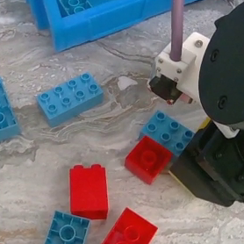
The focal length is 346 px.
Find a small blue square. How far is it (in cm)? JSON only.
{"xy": [68, 233], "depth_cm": 29.2}
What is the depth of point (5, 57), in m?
0.405
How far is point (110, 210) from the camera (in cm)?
31.8
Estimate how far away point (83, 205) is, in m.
0.289
